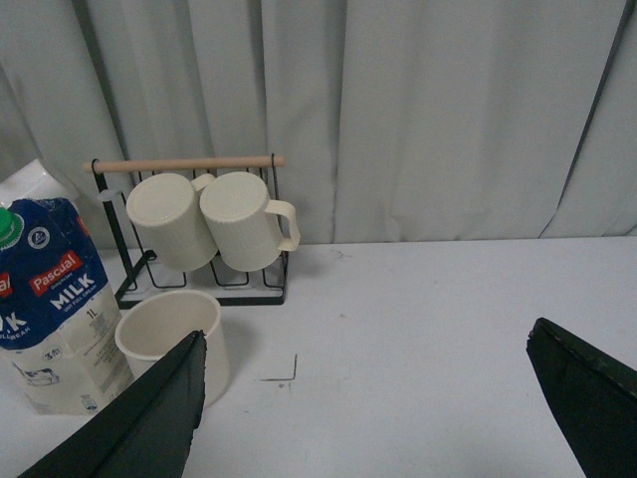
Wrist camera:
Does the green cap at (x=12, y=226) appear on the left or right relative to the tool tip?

left

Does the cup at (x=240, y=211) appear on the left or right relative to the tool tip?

left

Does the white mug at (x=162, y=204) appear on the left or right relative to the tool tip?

left

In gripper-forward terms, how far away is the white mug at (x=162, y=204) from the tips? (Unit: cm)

31.3cm

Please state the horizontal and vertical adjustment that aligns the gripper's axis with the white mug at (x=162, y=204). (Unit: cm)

left 17.7cm and down 10.7cm

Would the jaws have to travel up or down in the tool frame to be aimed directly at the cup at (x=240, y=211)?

down

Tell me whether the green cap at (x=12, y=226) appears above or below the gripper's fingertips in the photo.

above

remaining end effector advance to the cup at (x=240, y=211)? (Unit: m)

0.306m

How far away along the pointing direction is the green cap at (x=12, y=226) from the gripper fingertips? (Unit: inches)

6.6in

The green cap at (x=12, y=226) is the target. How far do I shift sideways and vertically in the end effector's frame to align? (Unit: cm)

left 22.4cm and down 5.8cm

